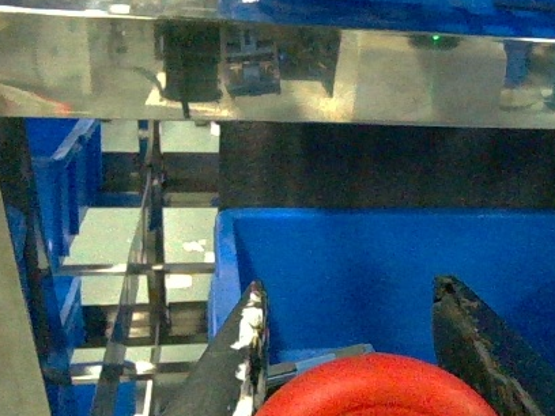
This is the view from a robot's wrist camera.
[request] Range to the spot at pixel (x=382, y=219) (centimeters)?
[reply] 54 cm or so.
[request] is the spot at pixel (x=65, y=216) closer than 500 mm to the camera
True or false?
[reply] false
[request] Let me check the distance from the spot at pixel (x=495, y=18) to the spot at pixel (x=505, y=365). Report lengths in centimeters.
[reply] Roughly 17 cm in a straight line.
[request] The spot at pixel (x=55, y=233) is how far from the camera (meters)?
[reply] I'd say 0.72 m.
